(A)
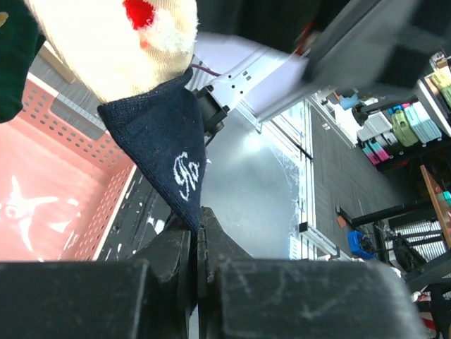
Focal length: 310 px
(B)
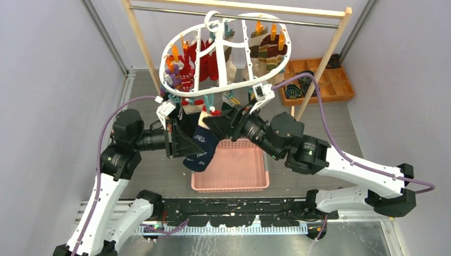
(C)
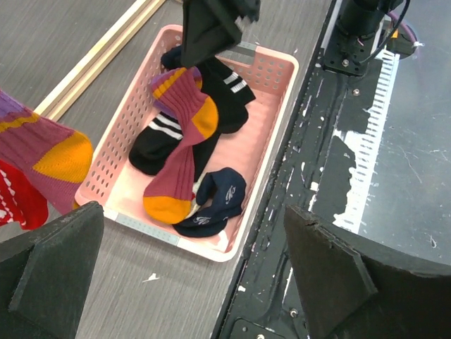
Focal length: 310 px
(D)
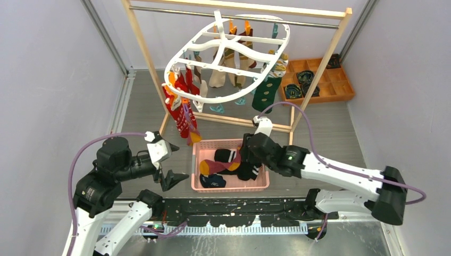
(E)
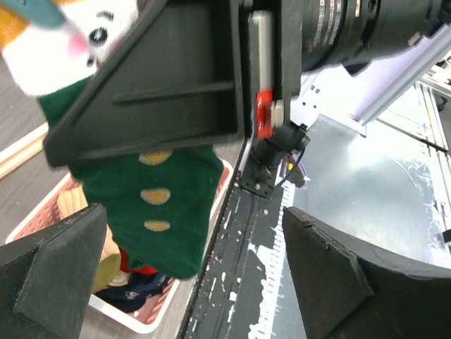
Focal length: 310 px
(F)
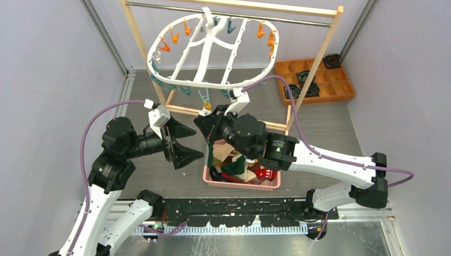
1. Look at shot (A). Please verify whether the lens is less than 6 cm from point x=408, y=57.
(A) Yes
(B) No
B
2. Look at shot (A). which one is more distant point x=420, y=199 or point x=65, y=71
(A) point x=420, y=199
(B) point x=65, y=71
A
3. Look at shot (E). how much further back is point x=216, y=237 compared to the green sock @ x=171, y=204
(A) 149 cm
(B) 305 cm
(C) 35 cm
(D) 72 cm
C
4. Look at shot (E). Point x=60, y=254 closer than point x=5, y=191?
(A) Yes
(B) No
A
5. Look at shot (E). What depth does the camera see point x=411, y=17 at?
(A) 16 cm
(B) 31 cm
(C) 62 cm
A
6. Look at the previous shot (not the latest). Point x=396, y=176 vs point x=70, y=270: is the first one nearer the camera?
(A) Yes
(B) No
B
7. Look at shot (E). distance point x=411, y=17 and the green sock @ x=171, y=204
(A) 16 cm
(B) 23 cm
A
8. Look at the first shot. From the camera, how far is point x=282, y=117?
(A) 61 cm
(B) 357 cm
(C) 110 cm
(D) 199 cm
C
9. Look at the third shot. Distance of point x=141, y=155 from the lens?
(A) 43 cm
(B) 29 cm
A
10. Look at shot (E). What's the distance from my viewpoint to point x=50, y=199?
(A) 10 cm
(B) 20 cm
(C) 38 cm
C
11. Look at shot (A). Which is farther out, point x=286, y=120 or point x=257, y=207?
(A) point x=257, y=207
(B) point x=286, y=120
B
